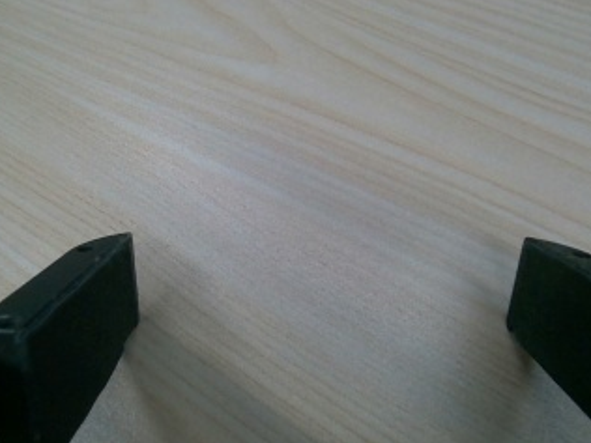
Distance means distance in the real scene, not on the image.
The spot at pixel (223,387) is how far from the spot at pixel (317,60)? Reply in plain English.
109 millimeters or so.
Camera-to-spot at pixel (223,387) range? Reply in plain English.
92 millimeters, roughly.
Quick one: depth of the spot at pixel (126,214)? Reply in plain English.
Somewhere near 111 millimeters.
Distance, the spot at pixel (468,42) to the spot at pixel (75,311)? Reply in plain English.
Around 152 millimeters, point to point.
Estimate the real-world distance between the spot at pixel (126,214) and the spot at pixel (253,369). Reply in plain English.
approx 55 millimeters
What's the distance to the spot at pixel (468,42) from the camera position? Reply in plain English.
Close to 148 millimeters.
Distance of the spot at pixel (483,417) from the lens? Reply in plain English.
Somewhere near 91 millimeters.
